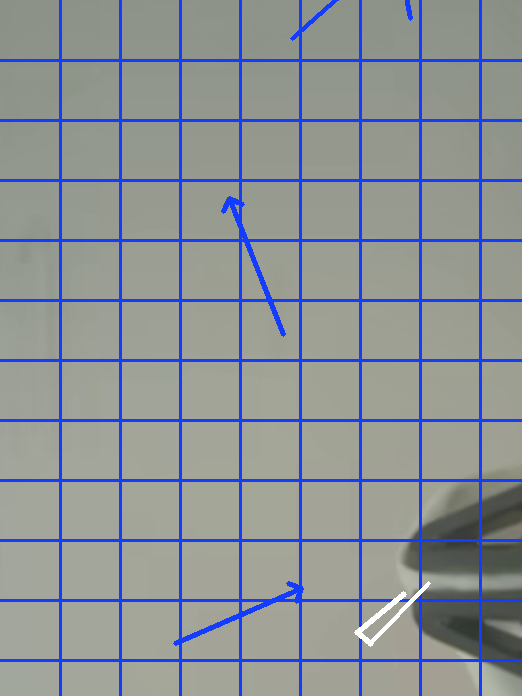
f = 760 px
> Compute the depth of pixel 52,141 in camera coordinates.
0.393 metres.
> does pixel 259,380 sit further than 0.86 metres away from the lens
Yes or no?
No.
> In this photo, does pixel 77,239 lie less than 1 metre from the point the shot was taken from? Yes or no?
Yes.
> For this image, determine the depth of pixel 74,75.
0.395 metres.
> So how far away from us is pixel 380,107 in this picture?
0.399 metres.
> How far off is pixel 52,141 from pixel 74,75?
0.030 metres.
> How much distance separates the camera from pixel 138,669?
0.348 metres.
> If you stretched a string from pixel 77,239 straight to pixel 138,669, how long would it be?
0.200 metres.
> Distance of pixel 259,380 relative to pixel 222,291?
0.044 metres.
